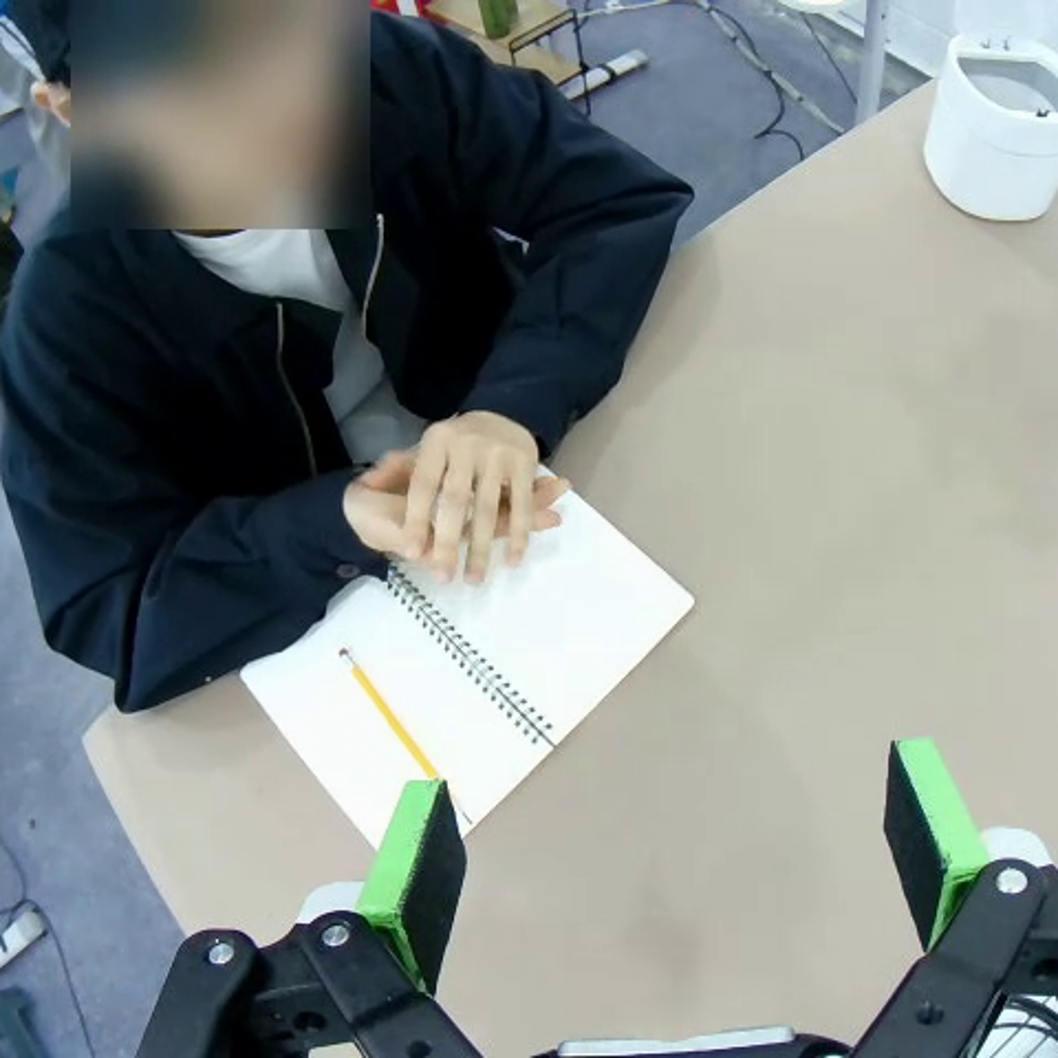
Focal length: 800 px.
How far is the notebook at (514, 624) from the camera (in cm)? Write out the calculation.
True span ≈ 28.5 cm
Opposite edges: (320, 780), (624, 536)
Span in the image = √((624 - 320)² + (780 - 536)²) = 390 px
Depth = focal length × true span / span in the image = 800 × 28.5 / 390 = 58.5 cm
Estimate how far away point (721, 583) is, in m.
0.56
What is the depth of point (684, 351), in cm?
63.1
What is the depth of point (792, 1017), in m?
0.45
